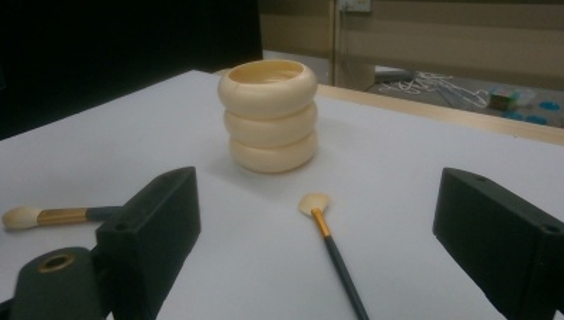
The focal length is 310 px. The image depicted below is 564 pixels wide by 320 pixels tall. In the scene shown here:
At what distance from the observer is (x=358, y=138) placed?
1.262 ft

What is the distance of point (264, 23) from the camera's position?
6.217 ft

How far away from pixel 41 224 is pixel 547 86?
1.696 metres

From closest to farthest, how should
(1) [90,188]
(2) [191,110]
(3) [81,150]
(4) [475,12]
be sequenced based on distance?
(1) [90,188]
(3) [81,150]
(2) [191,110]
(4) [475,12]

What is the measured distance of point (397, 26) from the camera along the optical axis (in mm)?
1474

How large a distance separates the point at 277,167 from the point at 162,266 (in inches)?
9.95

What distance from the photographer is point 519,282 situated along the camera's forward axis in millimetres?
68

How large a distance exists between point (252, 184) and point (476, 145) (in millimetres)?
262

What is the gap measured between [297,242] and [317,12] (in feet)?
5.443

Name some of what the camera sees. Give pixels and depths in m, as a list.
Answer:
- dark-handled cream-tipped brush [335,253]: 0.233 m

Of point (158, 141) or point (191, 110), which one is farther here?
point (191, 110)

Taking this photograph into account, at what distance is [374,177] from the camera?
0.319m

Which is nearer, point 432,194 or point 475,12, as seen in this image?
point 432,194

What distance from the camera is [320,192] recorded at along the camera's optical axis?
0.303m

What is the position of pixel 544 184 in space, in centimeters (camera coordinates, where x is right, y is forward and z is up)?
(25.2, 28.9, -2.3)

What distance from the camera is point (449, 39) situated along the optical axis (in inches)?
54.61

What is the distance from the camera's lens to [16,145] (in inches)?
16.82

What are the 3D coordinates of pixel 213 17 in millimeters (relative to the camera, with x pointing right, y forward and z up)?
(-235, 1074, 492)
